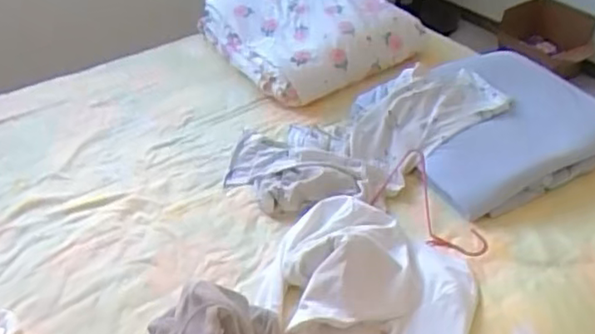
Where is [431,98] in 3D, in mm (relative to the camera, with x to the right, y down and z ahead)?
(292, -150, 1395)

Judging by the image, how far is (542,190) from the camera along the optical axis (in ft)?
4.090

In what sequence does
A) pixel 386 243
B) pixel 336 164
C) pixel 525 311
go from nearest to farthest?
1. pixel 525 311
2. pixel 386 243
3. pixel 336 164

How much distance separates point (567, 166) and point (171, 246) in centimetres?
77.5

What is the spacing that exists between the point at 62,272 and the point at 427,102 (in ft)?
2.652

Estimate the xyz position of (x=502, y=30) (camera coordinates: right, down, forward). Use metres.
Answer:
(0.747, -0.499, 2.315)

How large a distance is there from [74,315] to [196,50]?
2.872 feet

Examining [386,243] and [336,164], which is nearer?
[386,243]

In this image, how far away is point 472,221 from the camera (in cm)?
118.8

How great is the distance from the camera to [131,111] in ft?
5.270

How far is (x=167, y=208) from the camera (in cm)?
131.2

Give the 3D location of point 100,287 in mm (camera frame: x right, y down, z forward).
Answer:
(-351, 213, 1174)

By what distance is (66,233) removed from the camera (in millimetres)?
1280

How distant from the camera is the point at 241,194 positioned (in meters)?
1.313

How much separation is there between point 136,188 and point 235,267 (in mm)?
307

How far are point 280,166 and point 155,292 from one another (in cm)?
34.8

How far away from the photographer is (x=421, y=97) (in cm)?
139.5

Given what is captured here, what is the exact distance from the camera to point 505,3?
8.169ft

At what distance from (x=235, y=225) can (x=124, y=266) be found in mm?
219

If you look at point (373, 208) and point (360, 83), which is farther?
point (360, 83)

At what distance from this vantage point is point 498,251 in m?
1.143

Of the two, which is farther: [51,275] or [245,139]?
[245,139]

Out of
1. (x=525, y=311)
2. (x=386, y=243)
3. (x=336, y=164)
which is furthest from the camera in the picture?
(x=336, y=164)
